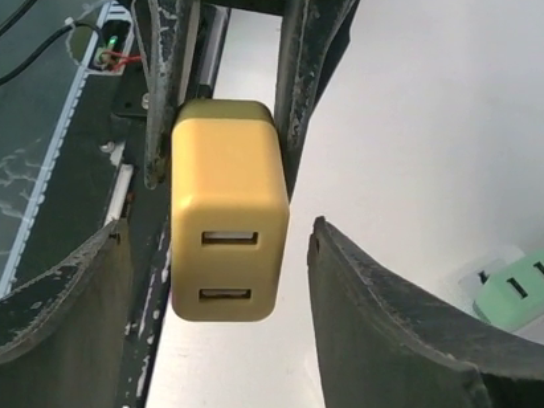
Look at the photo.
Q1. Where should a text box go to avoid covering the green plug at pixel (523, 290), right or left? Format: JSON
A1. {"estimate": "left"}

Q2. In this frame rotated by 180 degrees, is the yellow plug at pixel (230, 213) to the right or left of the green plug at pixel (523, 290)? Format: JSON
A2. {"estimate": "right"}

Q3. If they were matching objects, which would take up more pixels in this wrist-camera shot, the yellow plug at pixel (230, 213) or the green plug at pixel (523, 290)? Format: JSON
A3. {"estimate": "the yellow plug"}

